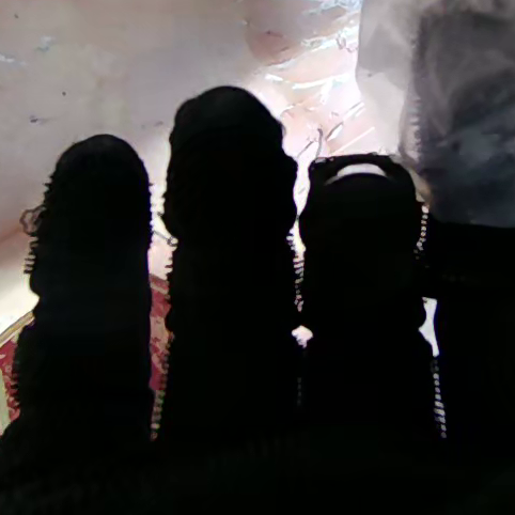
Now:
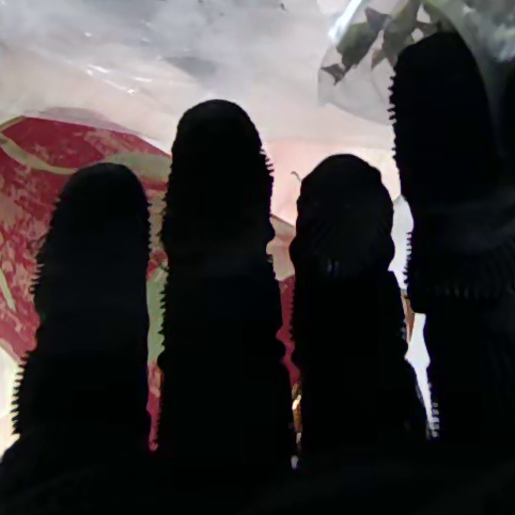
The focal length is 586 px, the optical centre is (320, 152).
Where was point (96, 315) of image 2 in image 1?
on the gripper
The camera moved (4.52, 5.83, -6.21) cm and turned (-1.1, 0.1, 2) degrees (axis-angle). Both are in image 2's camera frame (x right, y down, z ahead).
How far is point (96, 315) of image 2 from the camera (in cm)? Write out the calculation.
Same point in image 1: it moves with the camera, so can't triangulate
Estimated depth ≈ 9.6 cm
